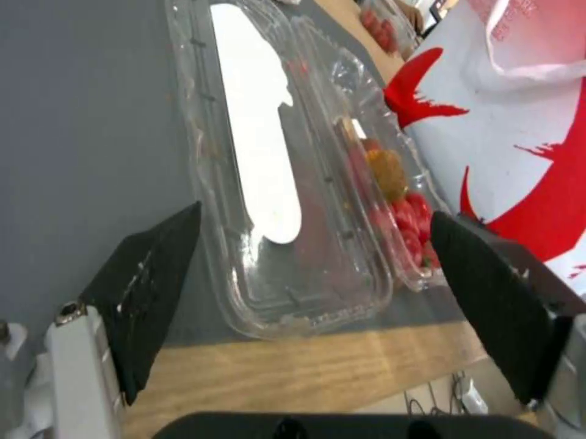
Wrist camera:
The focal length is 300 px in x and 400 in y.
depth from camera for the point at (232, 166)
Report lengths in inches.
6.3 in, roughly.
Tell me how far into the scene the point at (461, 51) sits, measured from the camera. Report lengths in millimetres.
Close to 350 mm.
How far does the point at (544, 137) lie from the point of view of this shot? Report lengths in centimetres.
About 28.0 cm from the camera.
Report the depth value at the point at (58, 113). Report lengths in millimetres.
112 mm from the camera.
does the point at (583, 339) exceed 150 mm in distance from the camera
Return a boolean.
False
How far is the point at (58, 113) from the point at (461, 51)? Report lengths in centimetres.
Looks like 39.6 cm.
